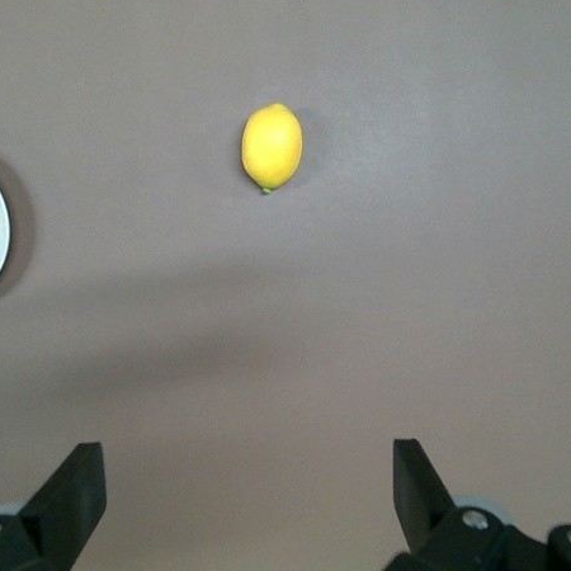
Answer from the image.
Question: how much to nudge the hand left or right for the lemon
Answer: right by 0.4 centimetres

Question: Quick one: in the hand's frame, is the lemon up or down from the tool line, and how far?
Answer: up by 15.4 centimetres

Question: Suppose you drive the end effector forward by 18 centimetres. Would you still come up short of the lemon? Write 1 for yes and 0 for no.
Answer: 1

